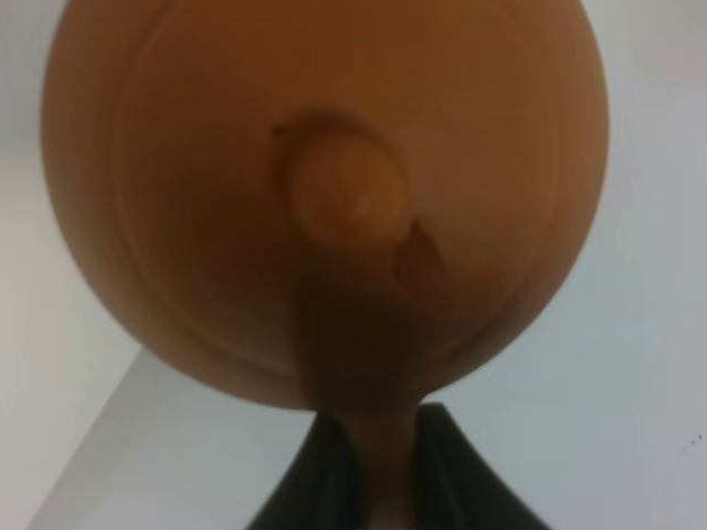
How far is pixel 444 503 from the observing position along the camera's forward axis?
86 mm

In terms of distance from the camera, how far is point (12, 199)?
0.211 m

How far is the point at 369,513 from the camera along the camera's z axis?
10.8cm

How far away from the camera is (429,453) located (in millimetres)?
98

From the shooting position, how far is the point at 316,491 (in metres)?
0.088

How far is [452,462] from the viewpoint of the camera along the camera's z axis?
94 mm

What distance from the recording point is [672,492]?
26.8 centimetres

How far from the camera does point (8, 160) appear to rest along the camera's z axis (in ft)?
0.665

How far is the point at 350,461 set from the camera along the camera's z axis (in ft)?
0.328
